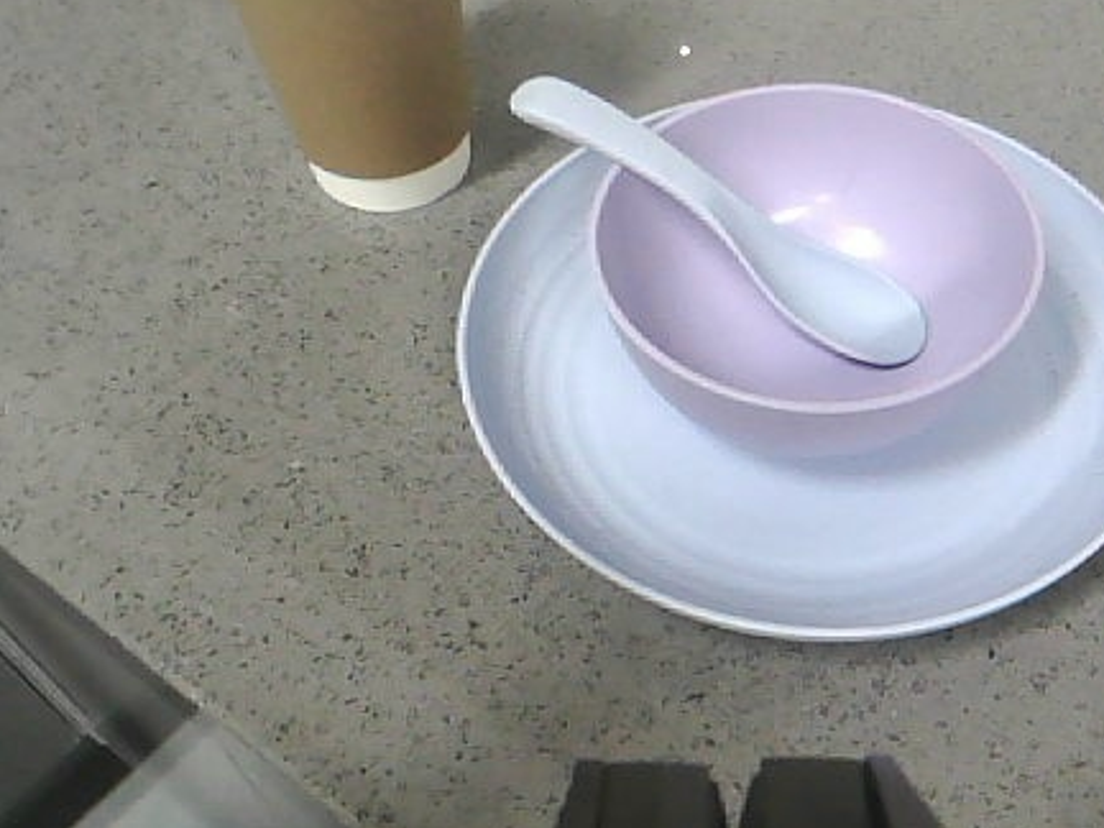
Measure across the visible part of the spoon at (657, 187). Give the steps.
True span: about 14.9 cm
Endpoints: (511, 96), (919, 350)
Span in pixels = sqrt((919 - 511)^2 + (350 - 96)^2) = 481 px
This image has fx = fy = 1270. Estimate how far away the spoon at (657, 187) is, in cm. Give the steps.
Depth = focal length * true span / span in pixels = 1270 * 14.9 / 481 = 39.3 cm
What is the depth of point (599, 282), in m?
0.372
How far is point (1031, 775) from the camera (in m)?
0.343
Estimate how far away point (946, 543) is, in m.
0.378
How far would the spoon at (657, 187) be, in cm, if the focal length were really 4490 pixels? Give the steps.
Depth = focal length * true span / span in pixels = 4490 * 14.9 / 481 = 139.1 cm
